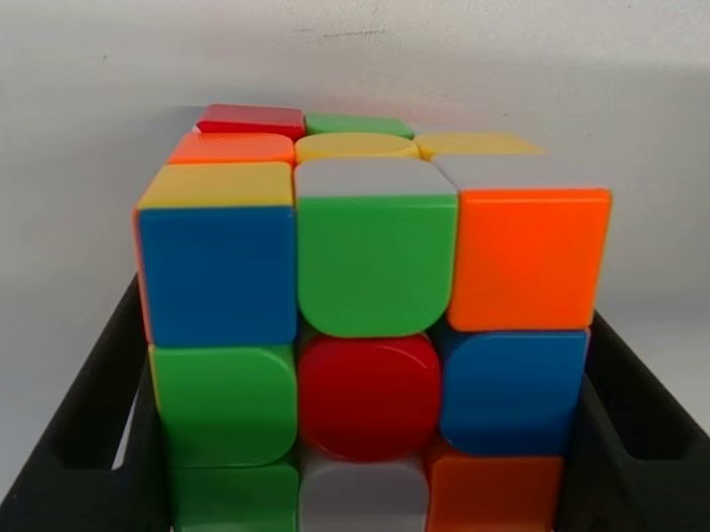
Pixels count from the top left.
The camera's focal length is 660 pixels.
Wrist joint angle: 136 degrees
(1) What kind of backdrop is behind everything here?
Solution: A plain, pale grey surface
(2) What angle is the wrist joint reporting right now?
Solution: The wrist joint is reporting an angle of 136 degrees.
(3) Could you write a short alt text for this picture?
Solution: A scrambled puzzle cube sits between the black fingers of a gripper against a plain pale background.
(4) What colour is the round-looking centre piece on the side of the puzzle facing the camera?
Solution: The centre piece on that side is red.
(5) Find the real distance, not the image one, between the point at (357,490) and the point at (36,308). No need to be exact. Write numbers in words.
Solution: nine centimetres
